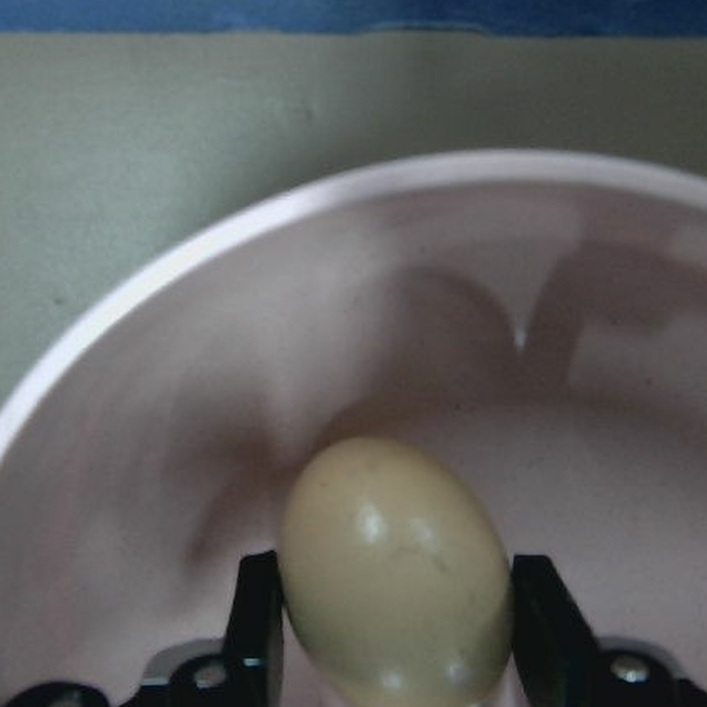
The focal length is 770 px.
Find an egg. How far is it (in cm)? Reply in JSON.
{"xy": [391, 552], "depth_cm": 13.3}
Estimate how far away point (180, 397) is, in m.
0.147
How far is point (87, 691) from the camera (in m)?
0.108
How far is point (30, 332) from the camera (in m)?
0.163
